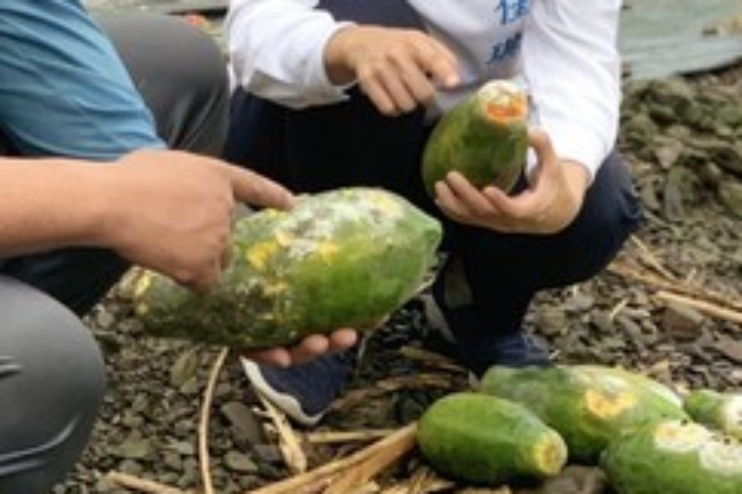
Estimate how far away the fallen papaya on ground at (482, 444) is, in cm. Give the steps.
Endpoints: (414, 430), (567, 452)
Physical span ≈ 17.9 cm
Span in the image = √((567 − 414)² + (452 − 430)²) = 155 px
Focal length ≈ 2300 px
Depth = focal length × physical span / span in the image = 2300 × 17.9 / 155 = 265.6 cm
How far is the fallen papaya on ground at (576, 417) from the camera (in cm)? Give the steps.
Endpoints: (480, 391), (673, 391)
Physical span ≈ 22.8 cm
Span in the image = 673 − 480 = 193 px
Depth = focal length × physical span / span in the image = 2300 × 22.8 / 193 = 271.7 cm
